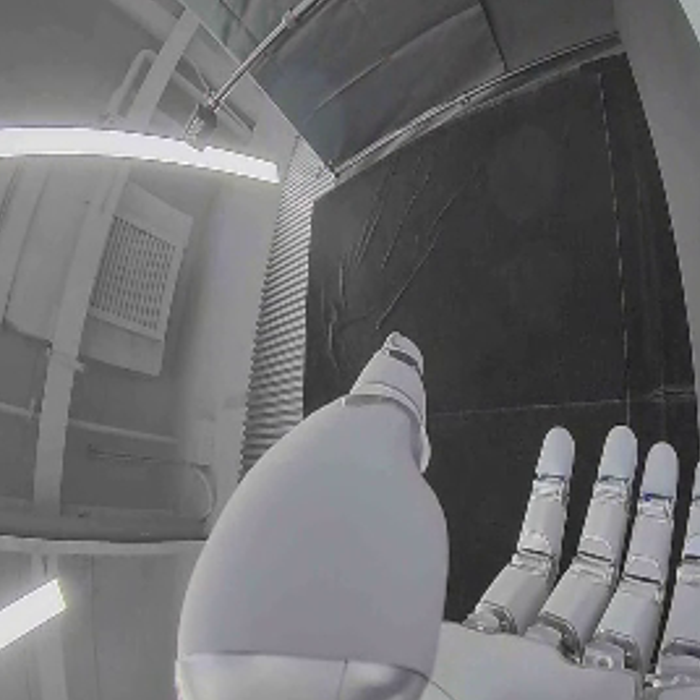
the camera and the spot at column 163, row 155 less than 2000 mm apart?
yes
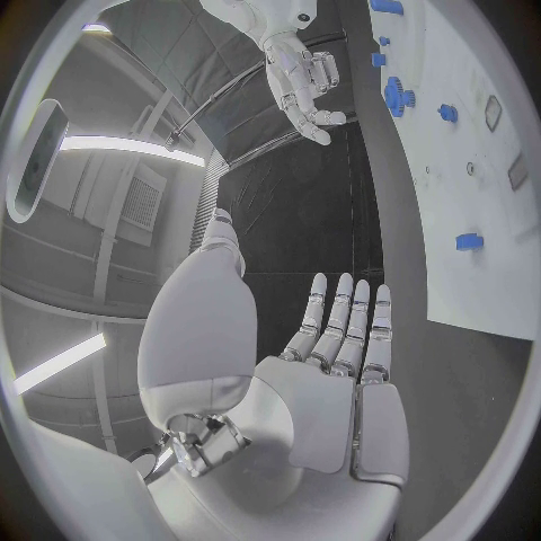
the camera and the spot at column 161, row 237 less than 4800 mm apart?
yes
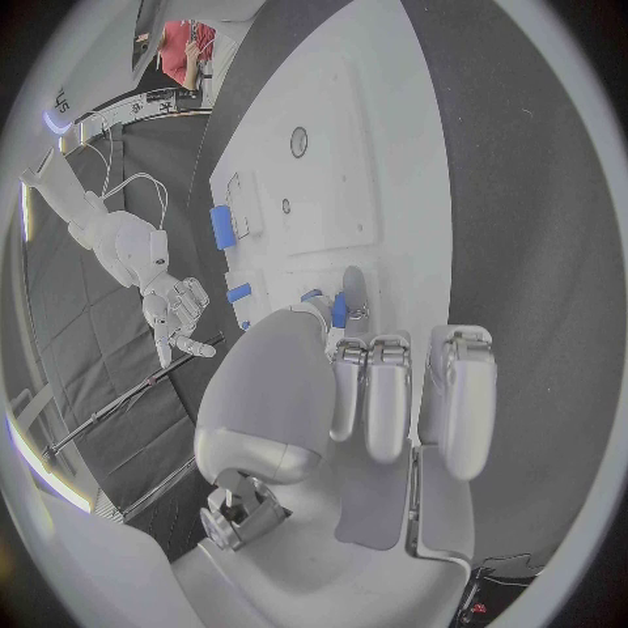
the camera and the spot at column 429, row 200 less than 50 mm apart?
no
